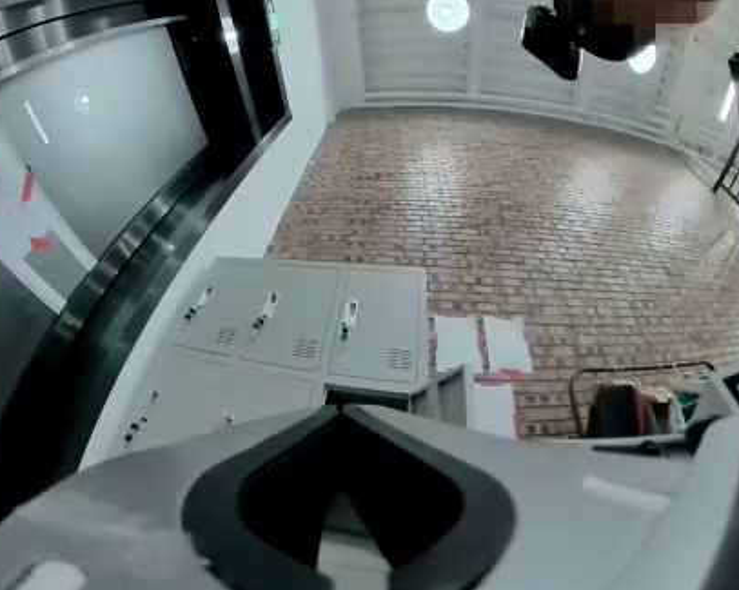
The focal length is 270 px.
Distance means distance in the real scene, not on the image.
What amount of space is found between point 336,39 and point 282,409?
3.82 metres

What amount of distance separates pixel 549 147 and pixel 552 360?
2.36m

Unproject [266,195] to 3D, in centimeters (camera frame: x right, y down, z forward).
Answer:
(-63.3, -61.7, 153.6)

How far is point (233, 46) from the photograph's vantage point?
917 millimetres

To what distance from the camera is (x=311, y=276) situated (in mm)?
986

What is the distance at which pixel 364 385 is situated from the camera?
75.7 centimetres

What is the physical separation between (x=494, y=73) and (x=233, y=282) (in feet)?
13.22

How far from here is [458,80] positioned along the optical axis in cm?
300.5

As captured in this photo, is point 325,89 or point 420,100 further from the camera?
point 420,100

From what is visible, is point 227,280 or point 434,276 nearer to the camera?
point 227,280

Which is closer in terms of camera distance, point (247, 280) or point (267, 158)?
point (247, 280)

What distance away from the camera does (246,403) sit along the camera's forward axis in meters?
0.71

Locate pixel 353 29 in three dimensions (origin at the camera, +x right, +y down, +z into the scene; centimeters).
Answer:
(-8.2, -319.3, 244.3)

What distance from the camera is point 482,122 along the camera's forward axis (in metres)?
2.72

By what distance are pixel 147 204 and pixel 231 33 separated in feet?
3.11

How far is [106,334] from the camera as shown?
632mm

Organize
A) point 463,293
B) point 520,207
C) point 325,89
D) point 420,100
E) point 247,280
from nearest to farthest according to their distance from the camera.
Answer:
1. point 247,280
2. point 463,293
3. point 520,207
4. point 325,89
5. point 420,100

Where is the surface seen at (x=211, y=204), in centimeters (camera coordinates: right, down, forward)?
(-67.3, -38.5, 100.8)

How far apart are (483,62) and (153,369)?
14.438ft

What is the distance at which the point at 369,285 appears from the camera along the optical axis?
3.148 ft

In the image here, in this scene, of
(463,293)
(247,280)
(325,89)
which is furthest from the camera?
(325,89)

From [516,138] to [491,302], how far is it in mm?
2173

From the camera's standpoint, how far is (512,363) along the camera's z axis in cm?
119.2
